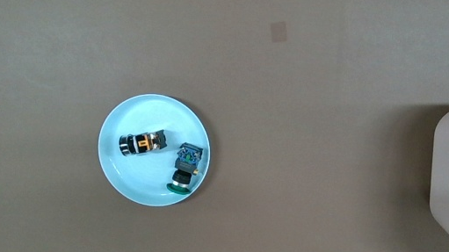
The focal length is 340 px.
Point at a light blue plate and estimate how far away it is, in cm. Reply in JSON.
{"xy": [141, 176], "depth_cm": 57.4}
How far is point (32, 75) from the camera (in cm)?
56.6
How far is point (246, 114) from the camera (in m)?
0.550
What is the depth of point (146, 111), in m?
0.558
